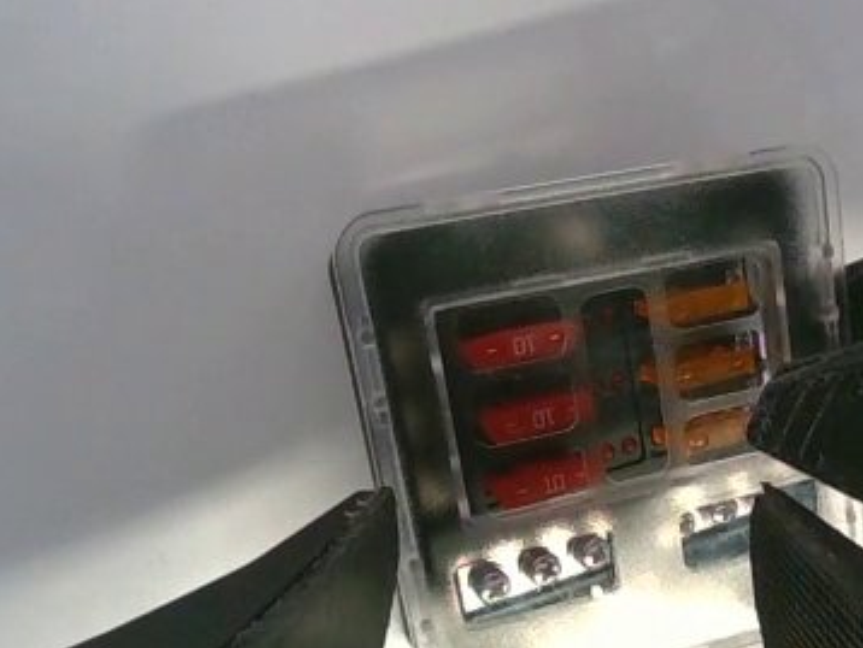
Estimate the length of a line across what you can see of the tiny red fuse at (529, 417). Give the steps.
Physical size: about 2.0 cm
Edges: (484, 428), (594, 403)
Size in the image = sqrt((594 - 484)^2 + (428 - 403)^2) = 113 px
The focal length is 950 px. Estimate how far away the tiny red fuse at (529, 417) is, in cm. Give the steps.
Distance = focal length * physical size / size in the image = 950 * 2.0 / 113 = 16.8 cm
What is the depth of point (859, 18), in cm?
21.9
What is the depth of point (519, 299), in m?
0.161
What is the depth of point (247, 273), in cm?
17.1
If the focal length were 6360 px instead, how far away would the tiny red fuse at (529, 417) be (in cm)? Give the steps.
Distance = focal length * physical size / size in the image = 6360 * 2.0 / 113 = 112.6 cm
